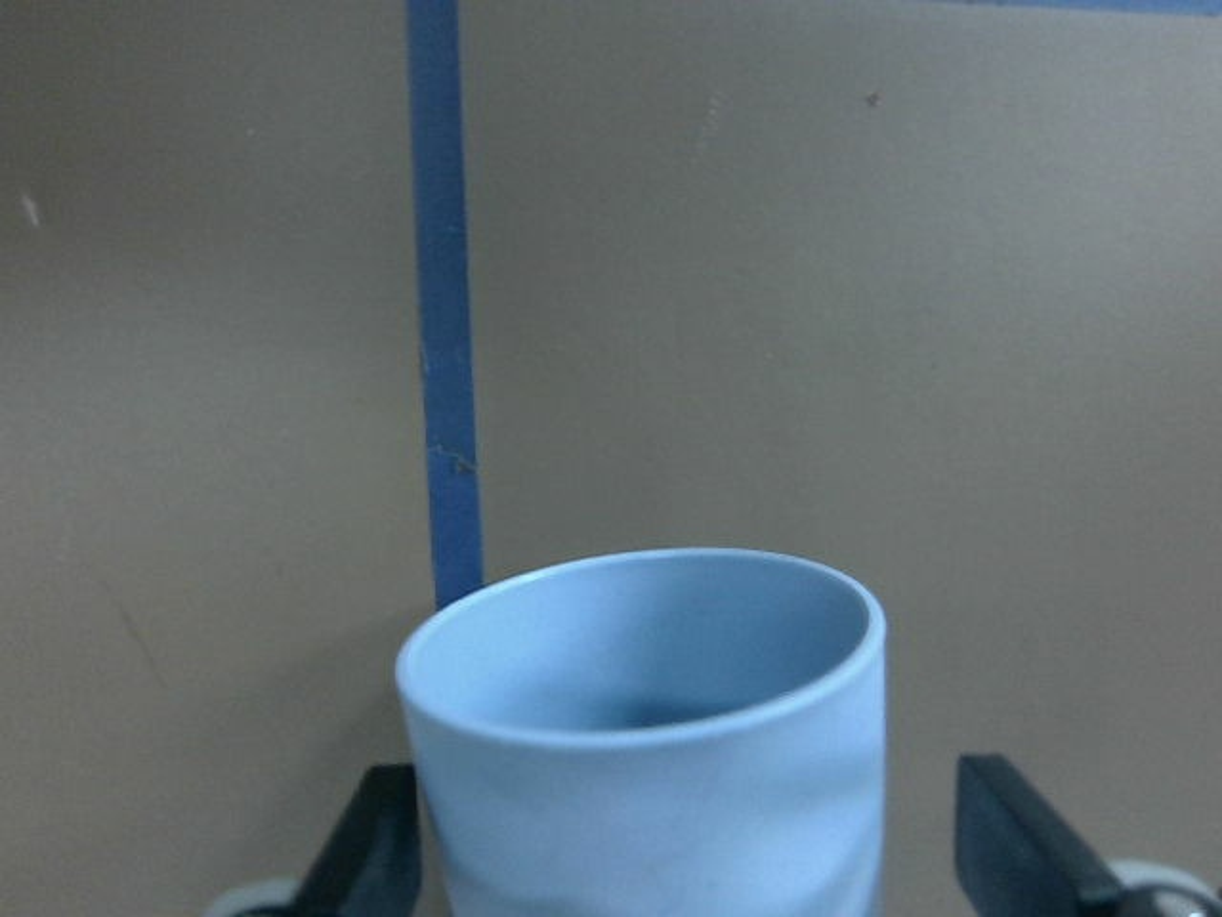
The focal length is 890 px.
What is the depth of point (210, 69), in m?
0.167
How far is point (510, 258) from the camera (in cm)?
18.0
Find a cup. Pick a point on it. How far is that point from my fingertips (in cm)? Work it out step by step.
Where the fingertips would meet: pixel (680, 781), depth ≈ 16.0 cm
Cup: pixel (650, 765), depth ≈ 11.8 cm
Forward = object depth - fingertip depth = 11.8 - 16.0 = -4.2 cm
Right of the fingertips ≈ -0.7 cm
Down from the fingertips ≈ -1.8 cm
Straight-line distance = √(forward² + right² + down²) = √((-4.2)² + (-0.7)² + (-1.8)²) = 4.6 cm
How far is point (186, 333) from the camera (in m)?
0.170
